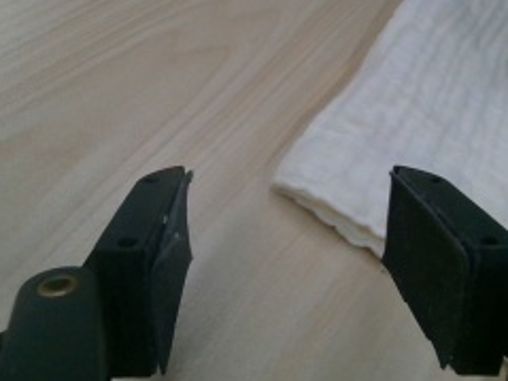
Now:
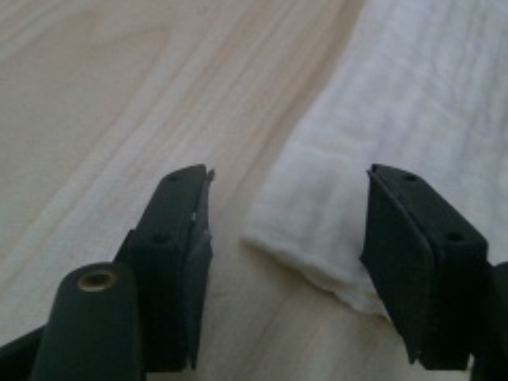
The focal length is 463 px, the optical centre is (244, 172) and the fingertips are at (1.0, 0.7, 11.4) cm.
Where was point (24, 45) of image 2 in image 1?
[128, 48]
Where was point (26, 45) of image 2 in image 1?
[129, 48]
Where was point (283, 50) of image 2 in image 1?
[310, 68]
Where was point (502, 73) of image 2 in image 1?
[473, 100]
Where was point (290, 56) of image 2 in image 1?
[314, 72]
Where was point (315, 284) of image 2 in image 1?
[321, 218]
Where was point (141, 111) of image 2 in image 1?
[206, 101]
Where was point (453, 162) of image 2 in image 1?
[428, 152]
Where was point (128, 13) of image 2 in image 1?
[201, 36]
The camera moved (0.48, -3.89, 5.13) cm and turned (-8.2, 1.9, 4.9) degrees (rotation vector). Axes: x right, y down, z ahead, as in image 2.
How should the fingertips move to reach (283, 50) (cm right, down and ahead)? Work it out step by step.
Same point in image 1: (310, 68)
Lens distortion: small
Corrected for the turn = (310, 68) rotated by (8.2, -1.9, -4.9) degrees = (285, -9)
Disparity in y = -9 - 50 = -59 px
Pixels from centre = -9 - 172 = -181 px
Depth = (focal length * move down - pixels from centre * move ahead) / disparity = (463 * (-3.89) - (-181) * 5.13) / (-59) = (-1801.07 - (-928.53)) / (-59) = -872.54 / (-59) = 14.8 cm
Right of the camera = (x - centre x) * depth / focal length = (283 - 244) * 14.8 / 463 = 1.2 cm
Down from the camera = (y - centre y) * depth / focal length = (50 - 172) * 14.8 / 463 = -3.9 cm
Offset = (right, down, depth) - fingertips = (1.2, -3.9, 14.8) - (1.0, 0.7, 11.4) = (0.2, -4.6, 3.4) cm
Would closing now pinch that exact spot? no
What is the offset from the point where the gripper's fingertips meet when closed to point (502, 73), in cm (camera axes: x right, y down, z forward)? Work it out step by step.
Same point in image 1: (473, 100)
Lens distortion: small
Corrected for the turn = (473, 100) rotated by (8.2, -1.9, -4.9) degrees = (452, 13)
Disparity in y = 13 - 73 = -60 px
Pixels from centre = 13 - 172 = -159 px
Depth = (focal length * move down - pixels from centre * move ahead) / disparity = (463 * (-3.89) - (-159) * 5.13) / (-60) = (-1801.07 - (-815.67)) / (-60) = -985.4 / (-60) = 16.4 cm
Right of the camera = (x - centre x) * depth / focal length = (502 - 244) * 16.4 / 463 = 9.1 cm
Down from the camera = (y - centre y) * depth / focal length = (73 - 172) * 16.4 / 463 = -3.5 cm
Offset = (right, down, depth) - fingertips = (9.1, -3.5, 16.4) - (1.0, 0.7, 11.4) = (8.1, -4.2, 5.0) cm
Would closing now pinch that exact spot? no
